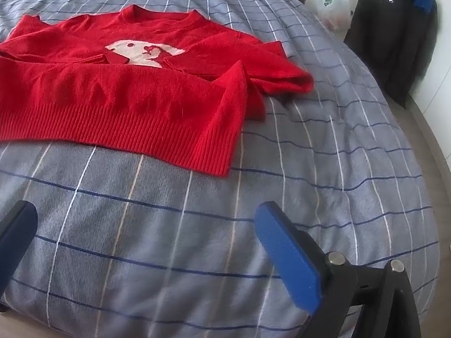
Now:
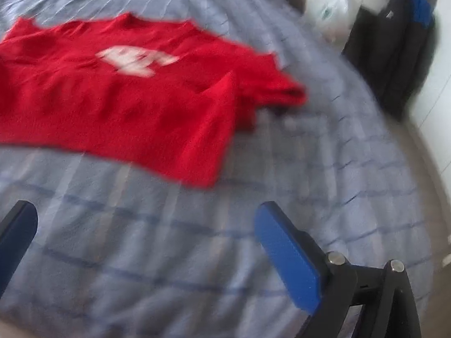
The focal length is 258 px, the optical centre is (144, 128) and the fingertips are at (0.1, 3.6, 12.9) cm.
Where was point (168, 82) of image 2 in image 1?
[177, 73]
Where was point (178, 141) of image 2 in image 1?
[191, 132]
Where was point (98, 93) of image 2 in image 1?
[108, 87]
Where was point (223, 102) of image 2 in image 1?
[233, 92]
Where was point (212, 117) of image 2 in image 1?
[222, 107]
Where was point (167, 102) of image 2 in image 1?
[178, 94]
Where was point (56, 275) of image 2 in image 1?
[75, 270]
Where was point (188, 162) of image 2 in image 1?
[202, 152]
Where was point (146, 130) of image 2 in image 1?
[159, 122]
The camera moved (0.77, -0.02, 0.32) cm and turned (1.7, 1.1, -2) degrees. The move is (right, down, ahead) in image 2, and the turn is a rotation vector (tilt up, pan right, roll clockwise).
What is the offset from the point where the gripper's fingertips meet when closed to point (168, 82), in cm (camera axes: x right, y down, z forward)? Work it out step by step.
Match in image 1: (177, 73)
Lens distortion: small
With the camera's turn undone = (177, 73) rotated by (-1.7, -1.1, 2) degrees = (174, 82)
Disparity in x = 174 - 168 = 6 px, too small to triangulate
Estimated depth ≈ 32.8 cm
Right of the camera ≈ 3.0 cm
Down from the camera ≈ -6.0 cm
Offset = (right, down, depth) - fingertips = (3.0, -6.0, 32.8) - (0.1, 3.6, 12.9) = (2.9, -9.6, 19.9) cm
Between the fingers? no
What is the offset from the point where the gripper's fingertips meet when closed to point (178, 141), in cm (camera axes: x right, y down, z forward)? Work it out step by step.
Match in image 1: (191, 132)
Lens distortion: small
With the camera's turn undone = (191, 132) rotated by (-1.7, -1.1, 2) degrees = (186, 141)
Disparity in x = 186 - 178 = 8 px, too small to triangulate
Estimated depth ≈ 26.3 cm
Right of the camera = (x - centre x) × depth / focal length = (178 - 144) × 26.3 / 258 = 3.5 cm
Down from the camera = (y - centre y) × depth / focal length = (141 - 128) × 26.3 / 258 = 1.3 cm
Offset = (right, down, depth) - fingertips = (3.5, 1.3, 26.3) - (0.1, 3.6, 12.9) = (3.4, -2.3, 13.4) cm
Between the fingers? no
